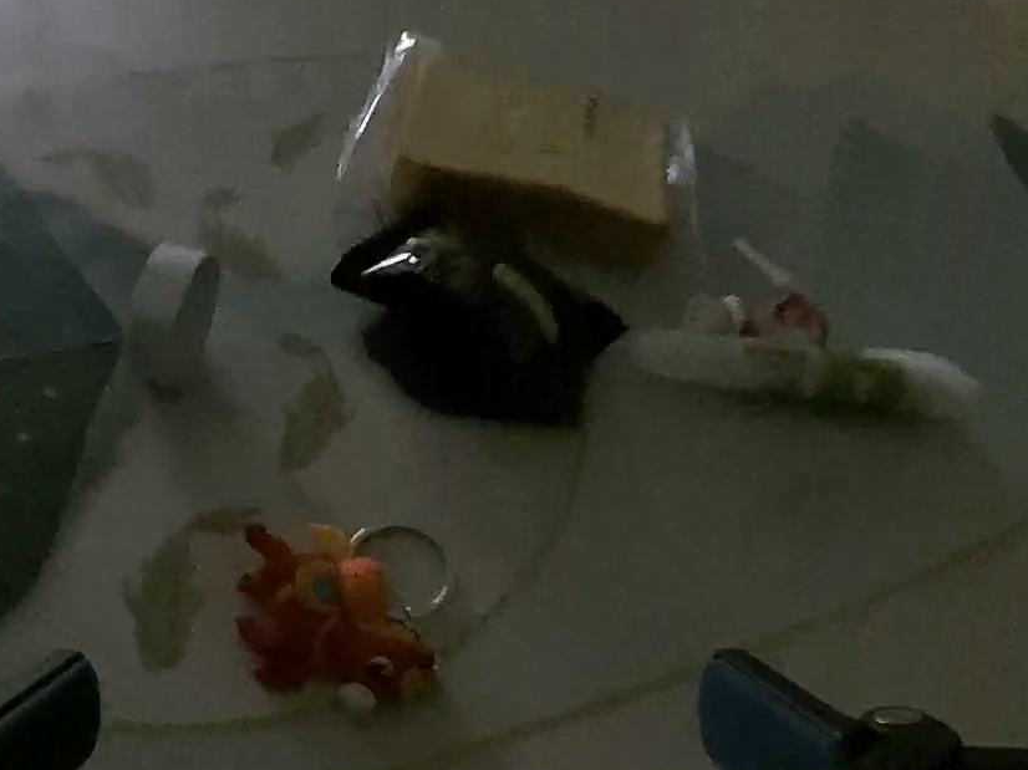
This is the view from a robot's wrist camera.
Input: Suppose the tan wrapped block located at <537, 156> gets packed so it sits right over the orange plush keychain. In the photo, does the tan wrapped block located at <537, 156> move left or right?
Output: left
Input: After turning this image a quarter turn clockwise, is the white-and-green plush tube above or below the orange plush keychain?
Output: below
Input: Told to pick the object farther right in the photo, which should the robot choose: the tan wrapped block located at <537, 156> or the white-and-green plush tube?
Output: the white-and-green plush tube
